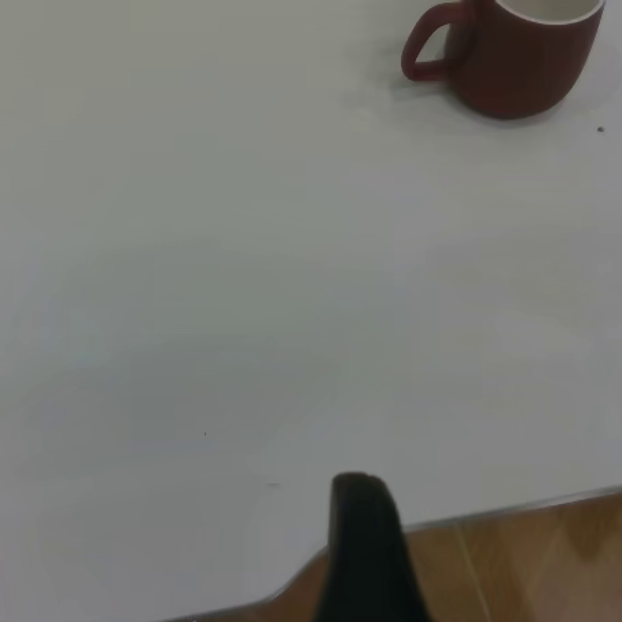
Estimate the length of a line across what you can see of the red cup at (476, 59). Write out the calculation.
Physical size ≈ 11.8 cm
Edges: (401, 59), (586, 59)
Size in the image = 586 − 401 = 185 px
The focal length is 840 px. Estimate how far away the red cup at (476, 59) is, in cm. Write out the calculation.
Depth = focal length × physical size / size in the image = 840 × 11.8 / 185 = 53.6 cm
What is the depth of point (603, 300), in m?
0.532
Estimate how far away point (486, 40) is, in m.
0.548
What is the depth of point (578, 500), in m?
0.479
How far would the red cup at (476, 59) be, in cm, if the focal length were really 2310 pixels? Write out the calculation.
Depth = focal length × physical size / size in the image = 2310 × 11.8 / 185 = 147.3 cm
